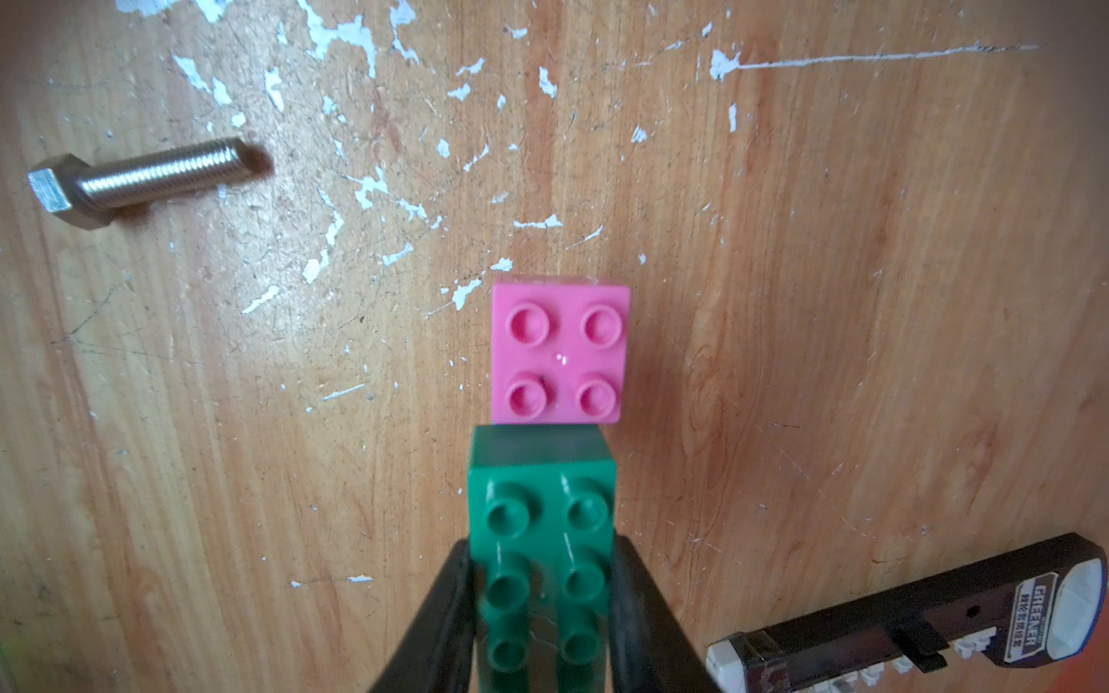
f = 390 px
Am I right that the pink brick near (560, 325) is wider than 2.8 inches? True or false? false
